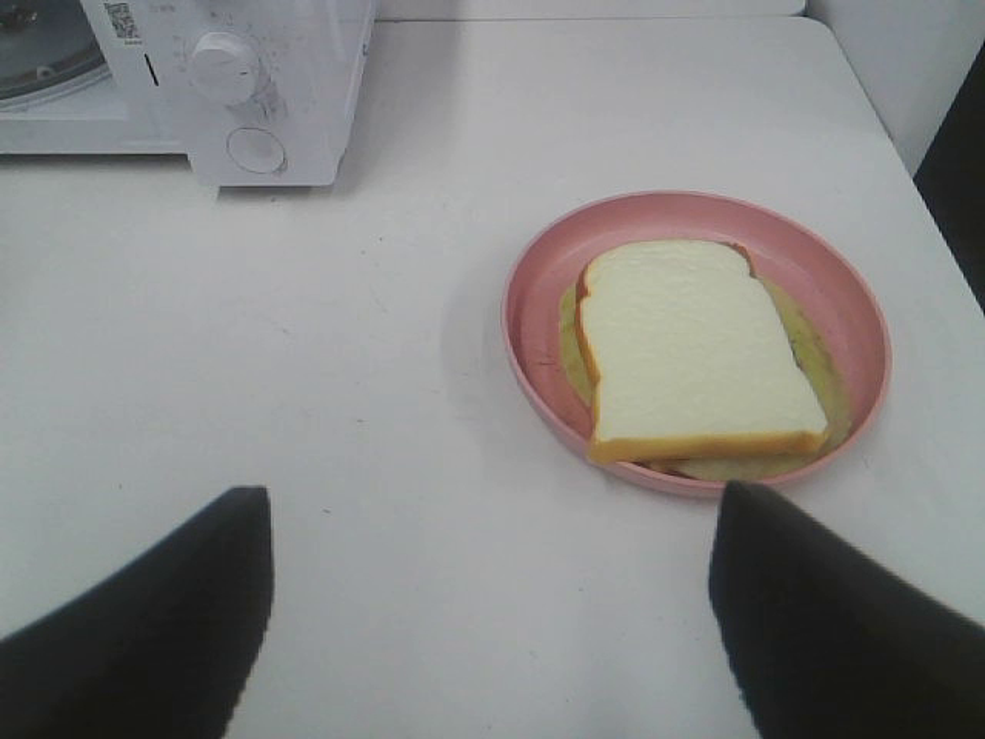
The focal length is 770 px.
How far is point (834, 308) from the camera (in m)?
0.443
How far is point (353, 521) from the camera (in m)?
0.381
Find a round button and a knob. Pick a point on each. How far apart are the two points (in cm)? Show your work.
Round button: pixel (254, 150), depth ≈ 49.8 cm
Knob: pixel (227, 73), depth ≈ 43.6 cm
Gap in the image plane ≈ 2.8 cm
Depth gap = 49.8 - 43.6 = 6.2 cm
Distance = sqrt(gap in the image plane^2 + depth gap^2) = sqrt(2.8^2 + 6.2^2) = 6.8 cm
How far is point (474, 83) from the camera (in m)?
0.629
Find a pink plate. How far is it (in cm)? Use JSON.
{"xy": [788, 254], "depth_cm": 46.5}
